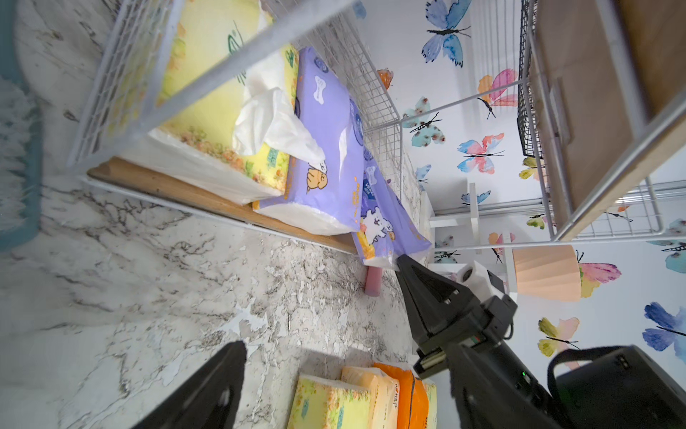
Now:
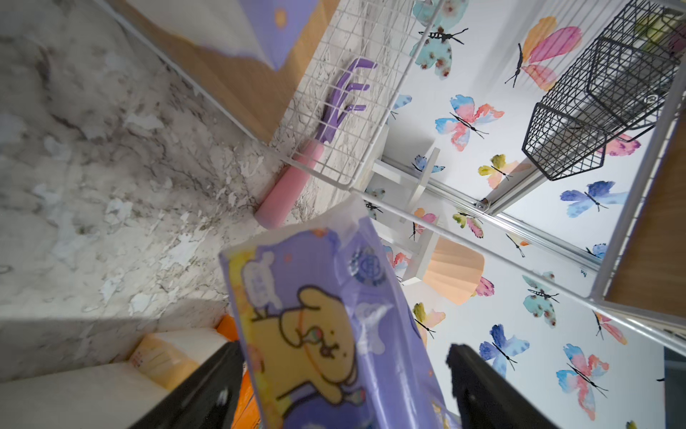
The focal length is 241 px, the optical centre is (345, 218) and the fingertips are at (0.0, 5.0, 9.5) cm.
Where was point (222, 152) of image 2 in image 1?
[342, 266]
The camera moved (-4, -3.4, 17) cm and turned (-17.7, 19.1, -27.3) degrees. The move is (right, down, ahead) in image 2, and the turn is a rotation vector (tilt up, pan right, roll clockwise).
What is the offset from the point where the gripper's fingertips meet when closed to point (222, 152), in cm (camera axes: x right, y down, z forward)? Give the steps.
Match in image 1: (342, 266)
Lens distortion: small
With the camera's turn undone = (342, 266) rotated by (17.7, -19.1, 27.3) degrees = (256, 166)
Disparity in x = 256 − 222 = 34 px
Pixels from centre = 256 − 345 = -89 px
Depth = (focal length × move right − pixels from centre × move ahead) ÷ disparity = (241 × (-4) − (-89) × 17) ÷ 34 = (-964 − (-1513)) ÷ 34 = 549 ÷ 34 = 16.1 cm
Right of the camera ≈ -8.3 cm
Down from the camera ≈ -4.1 cm
Offset = (right, down, depth) − fingertips = (-8.3, -4.1, 16.1) − (0.0, 5.0, 9.5) = (-8.3, -9.1, 6.6) cm
Between the fingers? no
